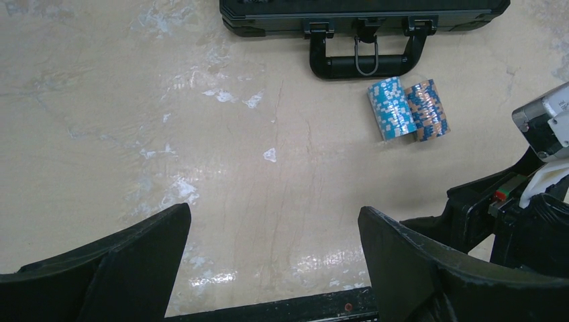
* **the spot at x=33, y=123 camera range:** 33.6 cm.
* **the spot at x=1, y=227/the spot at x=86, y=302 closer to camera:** The spot at x=86, y=302.
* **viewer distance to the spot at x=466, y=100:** 38.3 cm.
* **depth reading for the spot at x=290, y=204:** 36.0 cm.
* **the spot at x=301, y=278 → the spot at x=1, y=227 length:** 35.5 cm.
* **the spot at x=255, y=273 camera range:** 35.5 cm.
